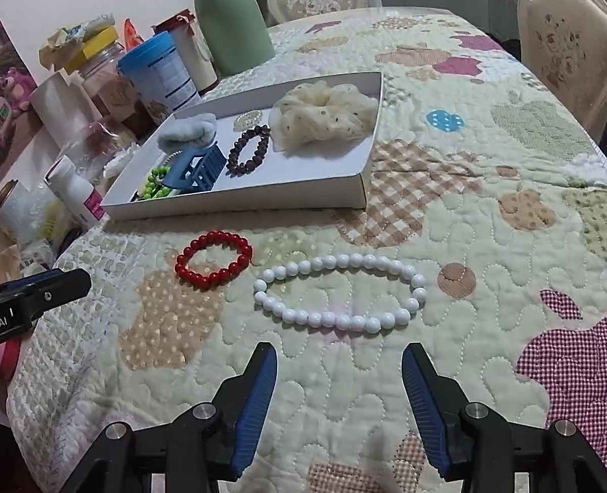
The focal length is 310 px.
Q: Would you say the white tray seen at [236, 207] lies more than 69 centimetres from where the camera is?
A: no
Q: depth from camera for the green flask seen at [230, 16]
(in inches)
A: 19.2 inches
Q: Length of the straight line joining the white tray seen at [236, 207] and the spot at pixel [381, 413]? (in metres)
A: 0.210 metres
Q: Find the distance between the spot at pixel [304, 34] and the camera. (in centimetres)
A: 67.8 centimetres
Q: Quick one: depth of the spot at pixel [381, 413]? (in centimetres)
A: 15.0 centimetres
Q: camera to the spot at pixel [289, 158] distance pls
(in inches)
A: 12.2 inches
